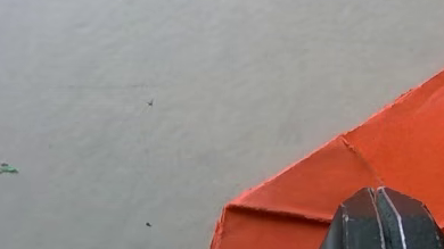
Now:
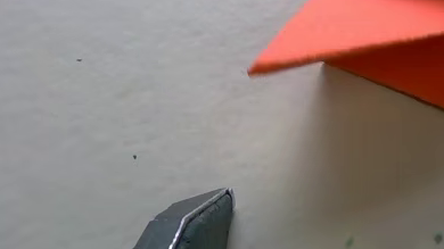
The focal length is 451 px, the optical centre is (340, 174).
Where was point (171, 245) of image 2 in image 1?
on the gripper
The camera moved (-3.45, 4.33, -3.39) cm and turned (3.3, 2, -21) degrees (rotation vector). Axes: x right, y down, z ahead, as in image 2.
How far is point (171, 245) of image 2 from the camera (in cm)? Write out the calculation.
Same point in image 1: it moves with the camera, so can't triangulate
Depth by eye ≈ 7.1 cm
